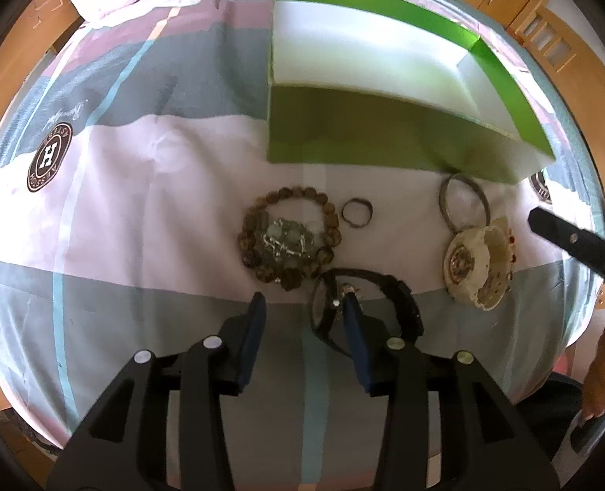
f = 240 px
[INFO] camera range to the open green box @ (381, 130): 4.8 in.
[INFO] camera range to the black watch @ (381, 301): 5.8 in.
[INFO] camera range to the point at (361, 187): 6.3 in.
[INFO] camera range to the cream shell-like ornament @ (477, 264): 5.2 in.
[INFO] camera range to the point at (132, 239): 5.2 in.
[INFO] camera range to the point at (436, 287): 6.1 in.
